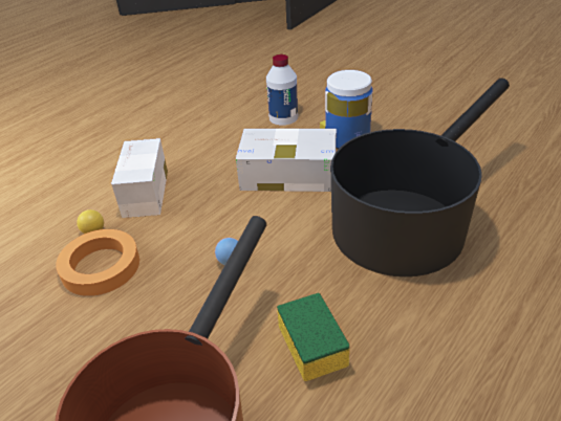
Question: What's the distance to the sponge @ x=313, y=336 from the camera position? Roughly is fine. Spell it out.
Answer: Sixty-one centimetres.

Question: Hey, which is nearer the camera, the pot @ x=160, y=393 or the box @ x=285, y=159?
Answer: The pot.

Question: Please report the distance between the lens and the spot at x=167, y=331. Roughly is fine. Spell it out.
Answer: Fifty-five centimetres.

